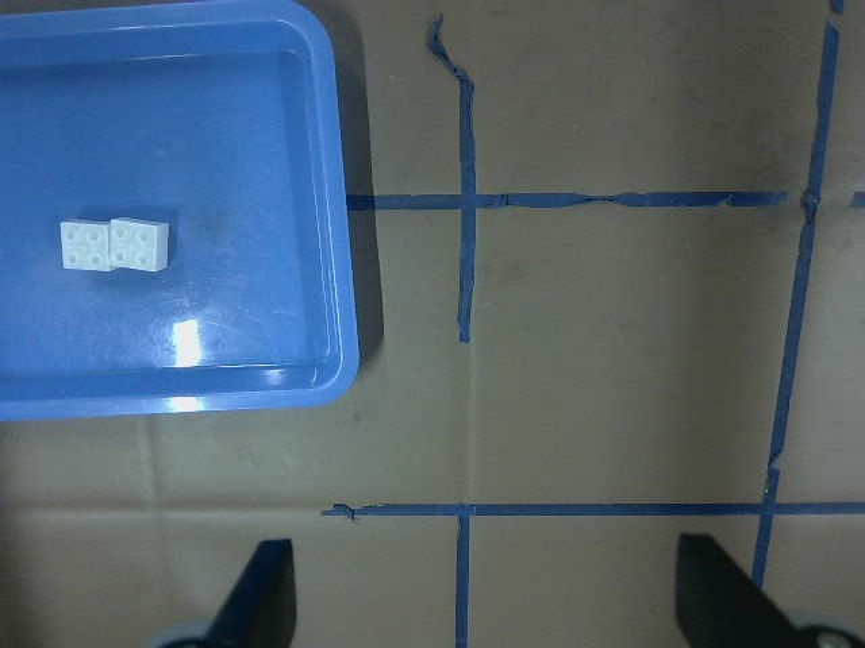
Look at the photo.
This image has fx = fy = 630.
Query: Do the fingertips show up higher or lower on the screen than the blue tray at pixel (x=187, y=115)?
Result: Lower
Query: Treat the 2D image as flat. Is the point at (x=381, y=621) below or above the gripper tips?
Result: Below
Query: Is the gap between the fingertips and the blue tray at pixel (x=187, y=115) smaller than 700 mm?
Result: Yep
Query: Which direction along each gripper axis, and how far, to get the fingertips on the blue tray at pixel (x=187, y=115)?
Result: Left: 181 mm / up: 169 mm / forward: 286 mm
